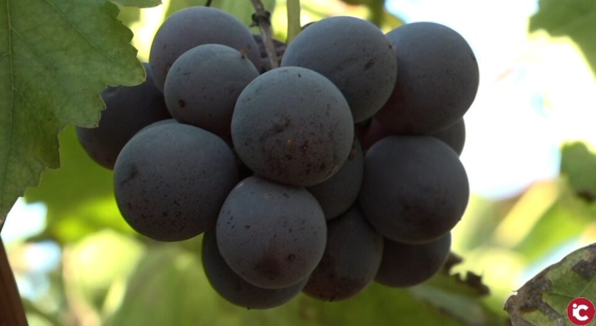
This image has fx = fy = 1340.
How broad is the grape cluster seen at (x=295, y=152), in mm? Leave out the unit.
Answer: 60
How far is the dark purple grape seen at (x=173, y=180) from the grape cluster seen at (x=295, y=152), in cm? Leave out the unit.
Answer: 1.9
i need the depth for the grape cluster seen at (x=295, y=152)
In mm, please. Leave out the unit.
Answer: 199
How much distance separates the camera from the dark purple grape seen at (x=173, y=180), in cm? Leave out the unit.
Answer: 20.1
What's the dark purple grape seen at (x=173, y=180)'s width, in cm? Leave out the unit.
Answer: 1.9
